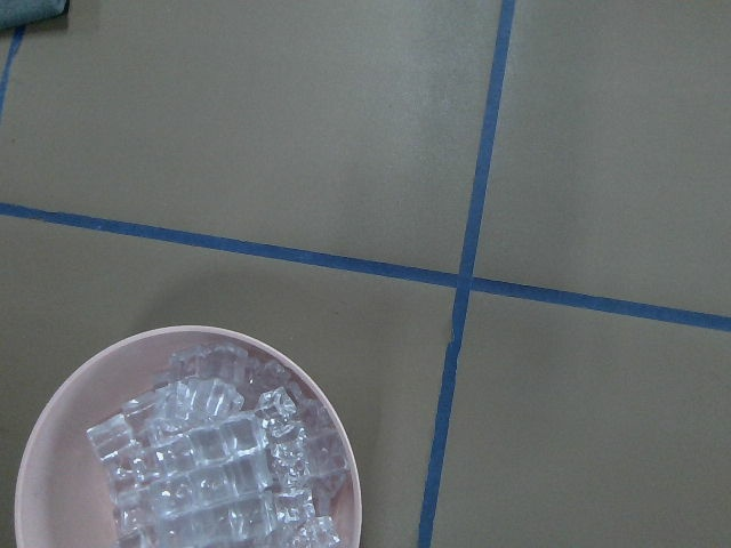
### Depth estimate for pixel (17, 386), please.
Approximately 0.42 m.

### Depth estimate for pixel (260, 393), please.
Approximately 0.34 m.

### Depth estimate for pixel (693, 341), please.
Approximately 0.37 m.

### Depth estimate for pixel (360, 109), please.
Approximately 0.41 m.

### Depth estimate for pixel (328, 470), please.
Approximately 0.33 m.

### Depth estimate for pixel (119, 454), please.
Approximately 0.35 m.

